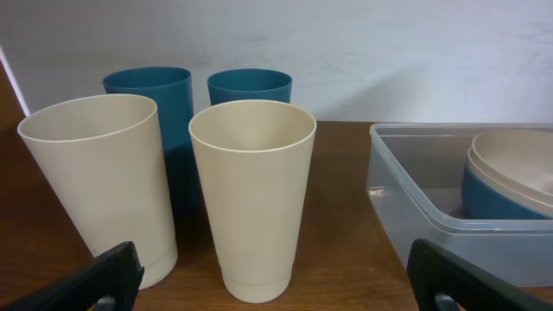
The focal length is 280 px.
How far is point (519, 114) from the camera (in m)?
0.63
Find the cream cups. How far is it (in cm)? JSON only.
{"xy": [104, 185], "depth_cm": 19.9}
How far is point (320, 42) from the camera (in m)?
0.56
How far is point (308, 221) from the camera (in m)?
0.35
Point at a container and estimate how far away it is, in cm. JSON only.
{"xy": [415, 199], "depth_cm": 25.0}
